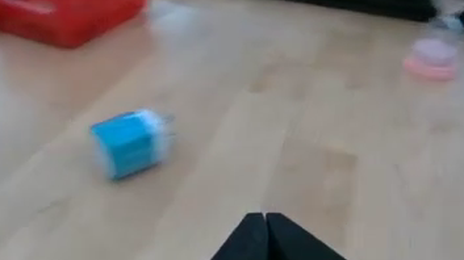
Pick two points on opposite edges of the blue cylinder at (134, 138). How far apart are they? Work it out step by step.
Real span ≈ 3.4 cm
Opposite edges: (125, 113), (146, 170)
Span in the image = √((146 − 125)² + (170 − 113)²) = 61 px
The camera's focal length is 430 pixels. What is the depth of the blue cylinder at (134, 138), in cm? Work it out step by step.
Distance = focal length × real span ÷ span in the image = 430 × 3.4 ÷ 61 = 24.0 cm
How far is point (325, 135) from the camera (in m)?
0.29
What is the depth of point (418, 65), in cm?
36.4
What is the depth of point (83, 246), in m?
0.20
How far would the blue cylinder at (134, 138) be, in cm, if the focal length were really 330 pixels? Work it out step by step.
Distance = focal length × real span ÷ span in the image = 330 × 3.4 ÷ 61 = 18.4 cm
